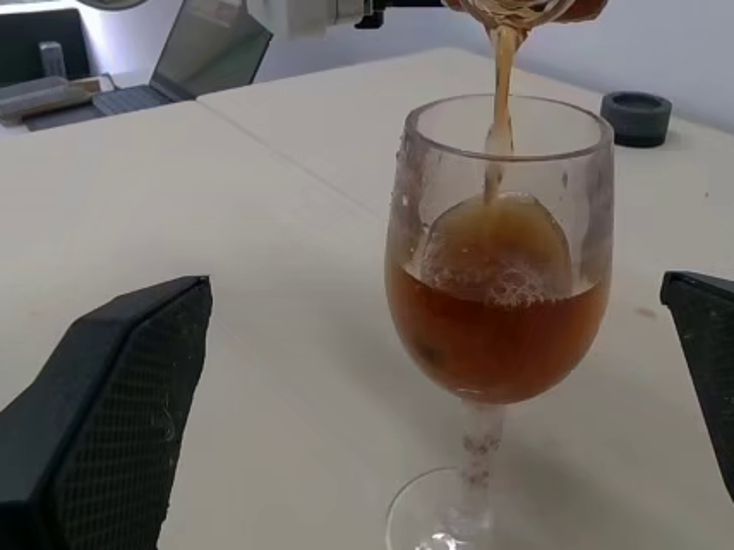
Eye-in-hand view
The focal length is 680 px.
depth from camera for the spot at [122, 521]
A) 138 millimetres B) 70 millimetres

B

Work out how far the spot at [122, 521] is from the spot at [402, 506].
A) 497 millimetres B) 1037 millimetres C) 238 millimetres D) 2167 millimetres

C

Say whether the spot at [726, 468] is located less than 60 millimetres from the camera that shot this.
A) No B) Yes

A

Please determine whether the spot at [222, 263] is closer to the camera than the spot at [433, 329].
A) Yes B) No

B

